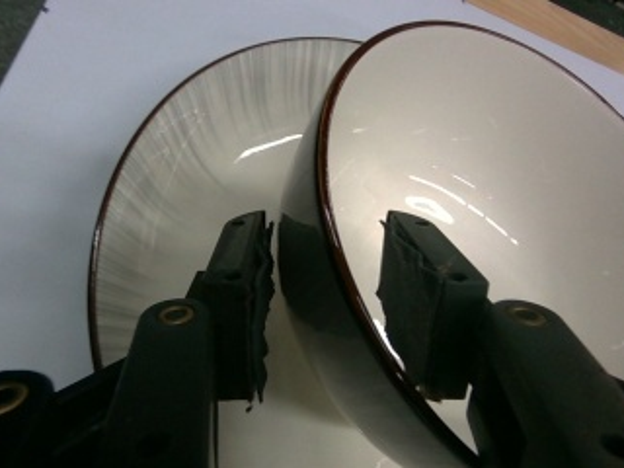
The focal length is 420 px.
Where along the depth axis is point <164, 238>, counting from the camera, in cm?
Somewhere near 11.9 cm.
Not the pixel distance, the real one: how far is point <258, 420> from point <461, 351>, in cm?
6.3 cm
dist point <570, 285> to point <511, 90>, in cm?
Close to 8.0 cm.
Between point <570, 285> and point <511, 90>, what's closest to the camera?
Point <511, 90>, I think.
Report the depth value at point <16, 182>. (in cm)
Its depth is about 12.1 cm.
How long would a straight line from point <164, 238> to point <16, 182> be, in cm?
About 4.9 cm apart.
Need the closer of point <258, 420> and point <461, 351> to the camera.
That's point <461, 351>.
